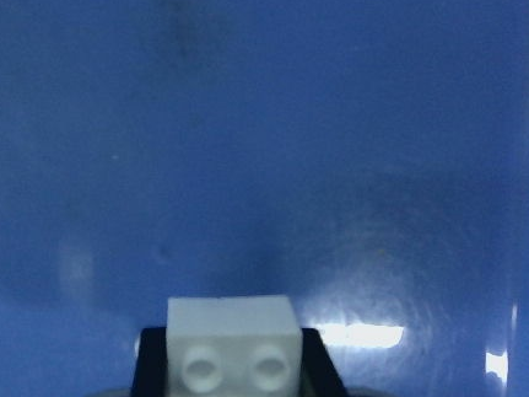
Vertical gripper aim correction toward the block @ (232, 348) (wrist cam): Up
